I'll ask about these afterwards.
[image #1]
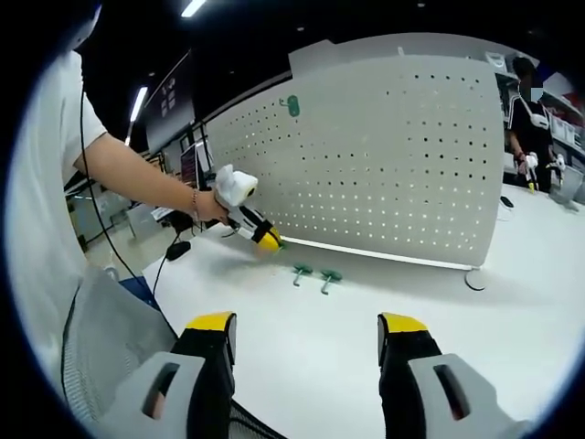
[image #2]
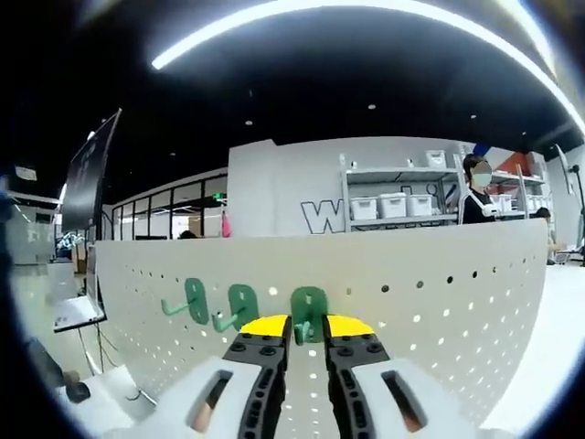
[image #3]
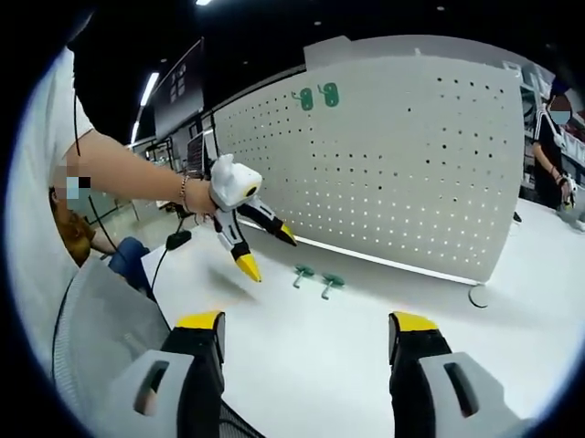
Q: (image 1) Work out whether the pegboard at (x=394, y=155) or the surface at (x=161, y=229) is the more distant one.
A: The surface at (x=161, y=229) lies farther out.
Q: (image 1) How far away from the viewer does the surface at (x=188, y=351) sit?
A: Roughly 5.9 cm.
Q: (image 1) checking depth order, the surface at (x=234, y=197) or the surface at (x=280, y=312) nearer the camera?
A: Closer: the surface at (x=280, y=312)
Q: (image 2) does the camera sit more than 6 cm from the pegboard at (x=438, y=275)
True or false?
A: true
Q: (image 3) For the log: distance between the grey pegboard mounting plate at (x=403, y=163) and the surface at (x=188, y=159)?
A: Best guess: 108.7 cm.
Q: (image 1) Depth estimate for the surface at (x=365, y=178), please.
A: I'd say 32.2 cm.
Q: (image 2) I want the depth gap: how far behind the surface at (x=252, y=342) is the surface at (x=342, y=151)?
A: Roughly 254.6 cm.
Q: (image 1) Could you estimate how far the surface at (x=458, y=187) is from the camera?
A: It's about 23.2 cm away.
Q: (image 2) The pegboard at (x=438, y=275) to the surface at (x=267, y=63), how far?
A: They're about 214.4 cm apart.
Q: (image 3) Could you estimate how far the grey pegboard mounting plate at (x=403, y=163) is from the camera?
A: Its depth is about 25.9 cm.
